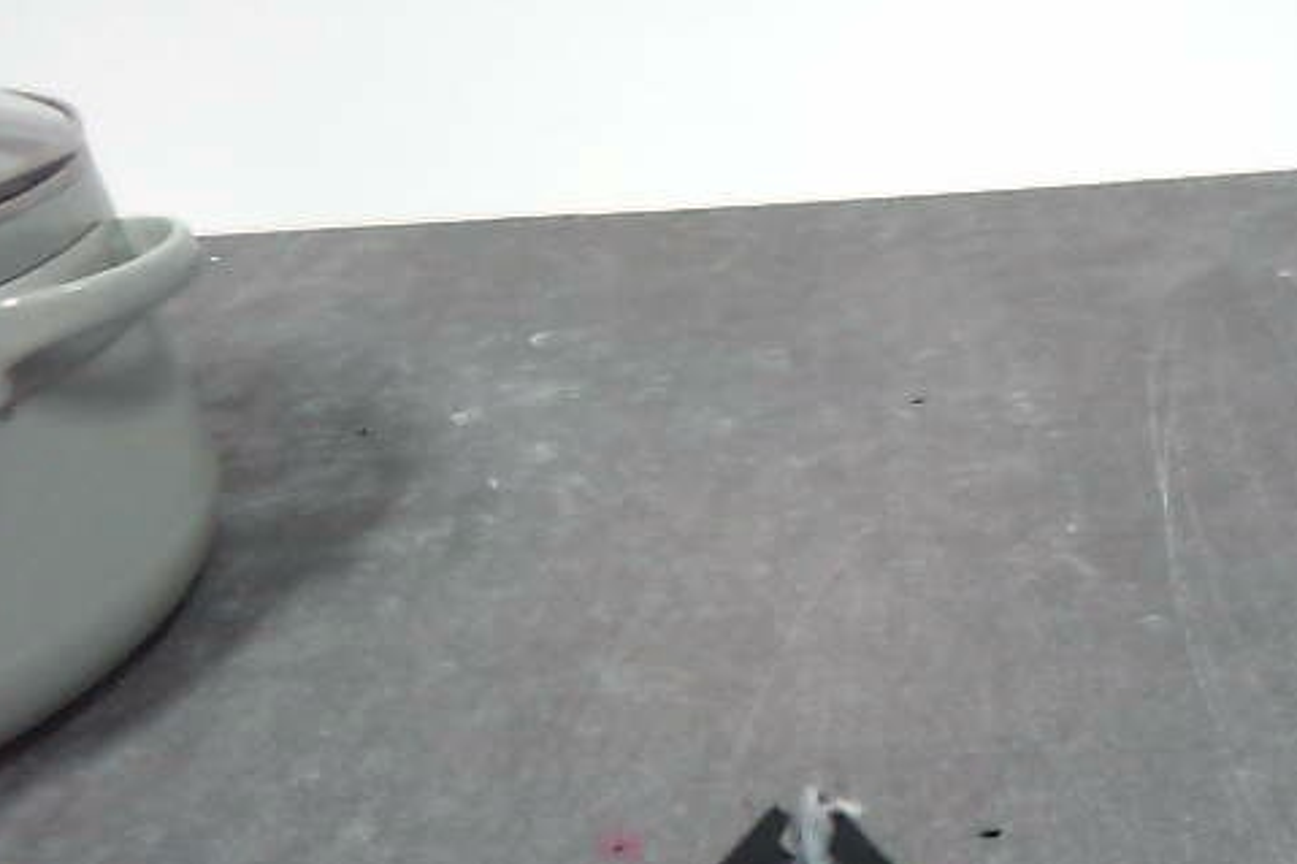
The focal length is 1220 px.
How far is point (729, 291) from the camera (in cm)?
61.5
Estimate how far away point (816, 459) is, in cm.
45.9
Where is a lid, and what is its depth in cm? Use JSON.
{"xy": [33, 142], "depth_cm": 35.4}
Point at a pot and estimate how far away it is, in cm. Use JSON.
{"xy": [77, 472], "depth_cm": 31.8}
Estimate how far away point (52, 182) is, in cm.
31.6
